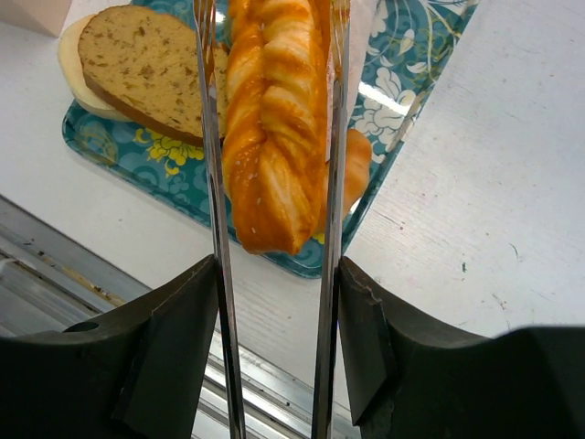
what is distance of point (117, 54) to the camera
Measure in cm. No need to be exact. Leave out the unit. 24
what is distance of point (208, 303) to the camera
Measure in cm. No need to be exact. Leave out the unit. 13
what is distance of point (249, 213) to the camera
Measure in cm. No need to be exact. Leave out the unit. 22
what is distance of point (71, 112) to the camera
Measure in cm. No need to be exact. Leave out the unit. 31
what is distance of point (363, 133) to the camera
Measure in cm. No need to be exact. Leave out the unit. 31
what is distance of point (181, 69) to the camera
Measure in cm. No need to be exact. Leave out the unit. 26
